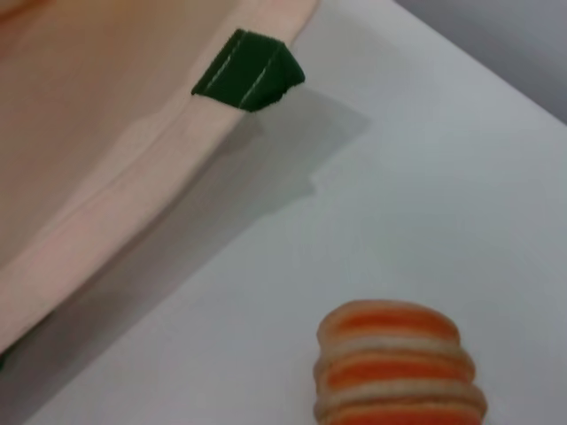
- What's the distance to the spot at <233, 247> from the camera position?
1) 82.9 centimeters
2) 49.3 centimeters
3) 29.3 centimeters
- 3
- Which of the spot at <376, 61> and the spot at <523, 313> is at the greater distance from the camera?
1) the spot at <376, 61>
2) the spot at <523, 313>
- 1
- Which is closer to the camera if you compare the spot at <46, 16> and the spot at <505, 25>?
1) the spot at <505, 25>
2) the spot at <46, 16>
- 2
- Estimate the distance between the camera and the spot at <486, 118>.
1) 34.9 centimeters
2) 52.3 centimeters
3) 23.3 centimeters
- 1
